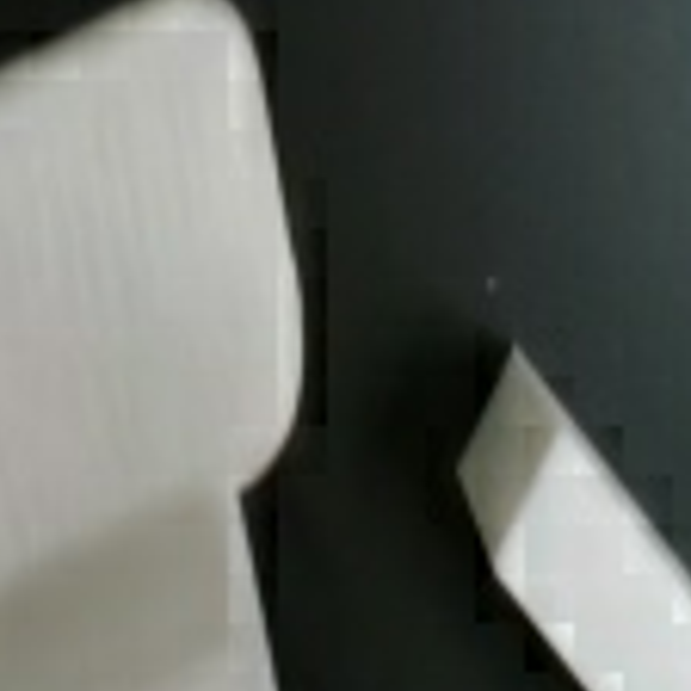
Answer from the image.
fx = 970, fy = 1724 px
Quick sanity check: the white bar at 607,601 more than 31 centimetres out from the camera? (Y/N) N
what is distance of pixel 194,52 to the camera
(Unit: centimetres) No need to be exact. ~11 centimetres
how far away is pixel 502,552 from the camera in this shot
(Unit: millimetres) ~189 millimetres
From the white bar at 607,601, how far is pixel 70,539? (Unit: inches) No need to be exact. ~5 inches
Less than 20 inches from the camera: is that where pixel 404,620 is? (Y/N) Y
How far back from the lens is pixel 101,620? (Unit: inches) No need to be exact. ~5 inches
